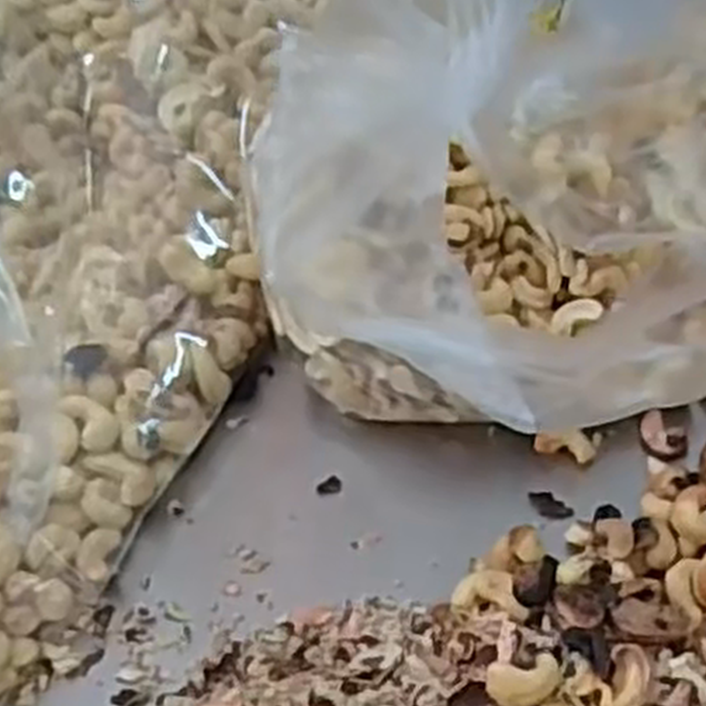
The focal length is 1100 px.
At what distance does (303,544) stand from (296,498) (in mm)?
24

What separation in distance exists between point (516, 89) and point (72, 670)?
266 millimetres

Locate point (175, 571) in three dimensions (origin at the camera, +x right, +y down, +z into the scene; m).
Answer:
(-0.068, 0.086, 0.435)

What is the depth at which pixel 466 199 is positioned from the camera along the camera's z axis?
1.461ft

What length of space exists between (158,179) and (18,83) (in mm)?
102

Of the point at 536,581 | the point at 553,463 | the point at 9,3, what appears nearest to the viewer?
the point at 536,581

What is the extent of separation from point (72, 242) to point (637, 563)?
323mm

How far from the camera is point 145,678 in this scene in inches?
15.75

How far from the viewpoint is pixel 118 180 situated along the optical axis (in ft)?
1.901

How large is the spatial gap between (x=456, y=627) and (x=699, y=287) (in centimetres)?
16.4

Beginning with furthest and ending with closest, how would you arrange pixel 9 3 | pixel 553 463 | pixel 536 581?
pixel 9 3
pixel 553 463
pixel 536 581

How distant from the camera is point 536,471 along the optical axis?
43.4cm

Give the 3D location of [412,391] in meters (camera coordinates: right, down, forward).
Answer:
(0.024, 0.016, 0.433)

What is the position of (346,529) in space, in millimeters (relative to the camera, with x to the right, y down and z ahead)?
(-2, 69, 429)

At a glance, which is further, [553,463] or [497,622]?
[553,463]

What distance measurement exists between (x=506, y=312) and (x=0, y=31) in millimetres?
336

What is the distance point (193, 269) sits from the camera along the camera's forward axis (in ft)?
1.657

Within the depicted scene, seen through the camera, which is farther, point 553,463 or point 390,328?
point 553,463

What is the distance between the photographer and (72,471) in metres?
0.441

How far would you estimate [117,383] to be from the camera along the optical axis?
0.470m

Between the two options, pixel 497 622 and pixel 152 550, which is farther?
pixel 152 550

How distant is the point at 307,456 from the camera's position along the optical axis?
0.462m

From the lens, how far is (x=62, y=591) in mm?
421
